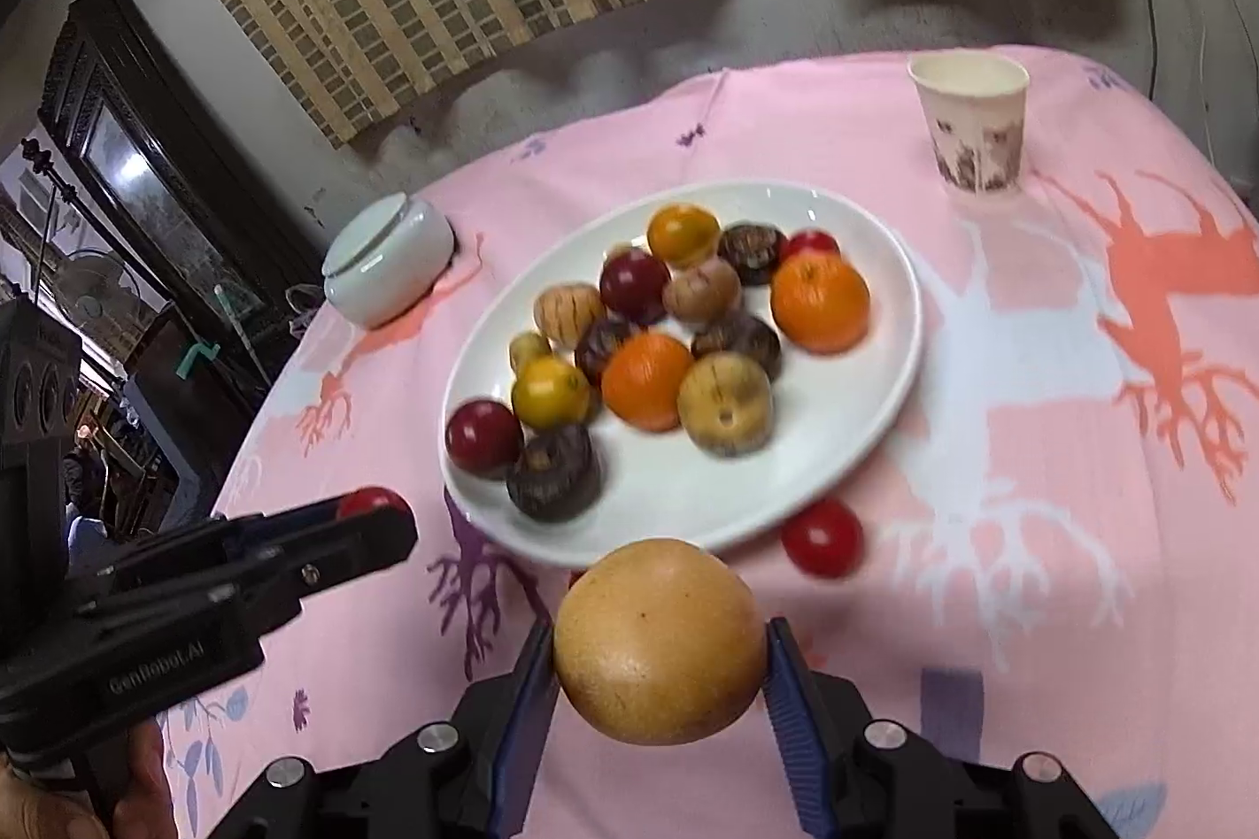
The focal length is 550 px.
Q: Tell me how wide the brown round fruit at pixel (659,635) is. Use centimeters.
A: Approx. 4.4 centimeters.
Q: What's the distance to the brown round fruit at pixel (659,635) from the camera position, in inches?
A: Approx. 4.0 inches.
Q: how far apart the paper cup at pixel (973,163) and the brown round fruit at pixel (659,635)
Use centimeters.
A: Approx. 30.9 centimeters.
